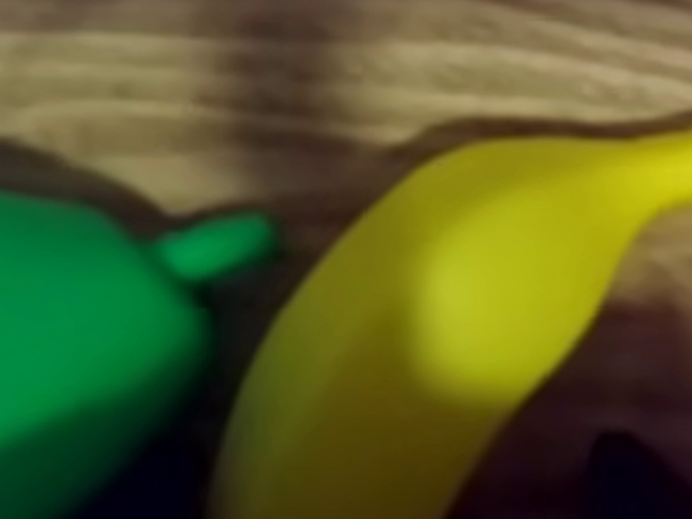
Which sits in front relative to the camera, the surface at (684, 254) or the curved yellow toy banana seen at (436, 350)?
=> curved yellow toy banana seen at (436, 350)
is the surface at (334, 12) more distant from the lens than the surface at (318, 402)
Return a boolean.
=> true
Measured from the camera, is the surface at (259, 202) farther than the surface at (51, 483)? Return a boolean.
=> true
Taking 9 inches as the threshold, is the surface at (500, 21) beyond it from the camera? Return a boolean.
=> false
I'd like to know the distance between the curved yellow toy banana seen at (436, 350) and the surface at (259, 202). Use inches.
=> 1.8
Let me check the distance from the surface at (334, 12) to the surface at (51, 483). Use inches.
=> 3.1
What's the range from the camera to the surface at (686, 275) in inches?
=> 5.1
